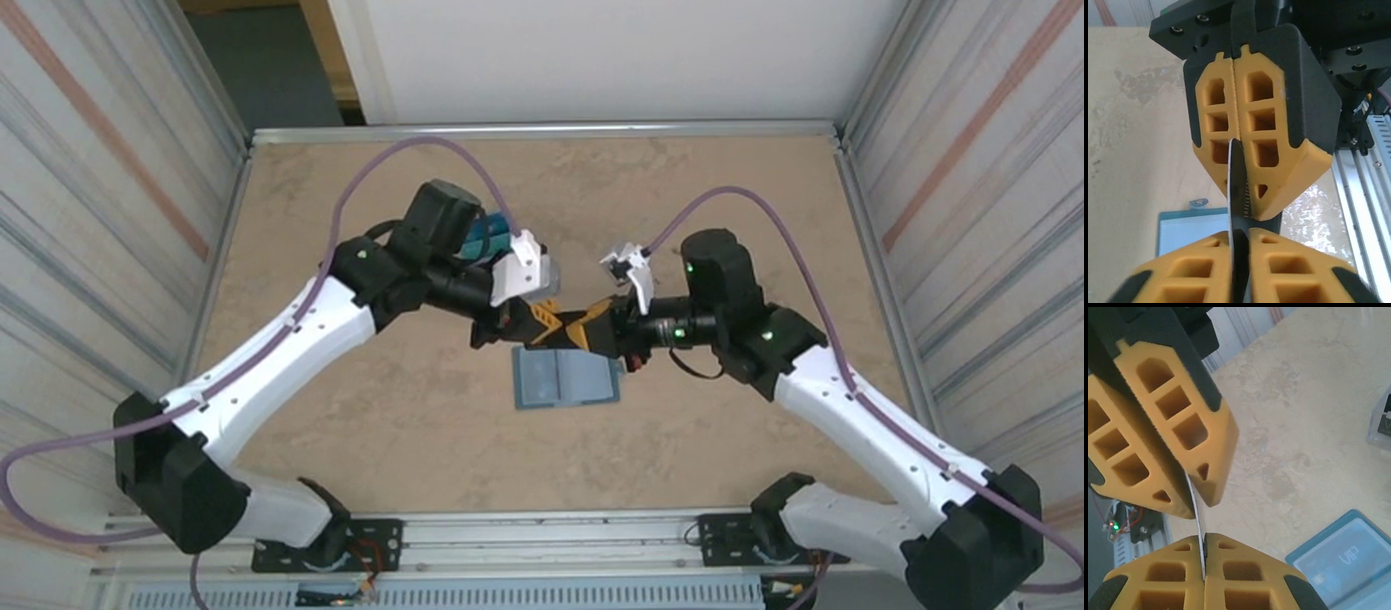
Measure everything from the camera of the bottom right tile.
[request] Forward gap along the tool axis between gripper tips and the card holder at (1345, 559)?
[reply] Approx. 124mm.
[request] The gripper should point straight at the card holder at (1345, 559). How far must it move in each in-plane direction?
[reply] Go 152mm to the right and 150mm down.
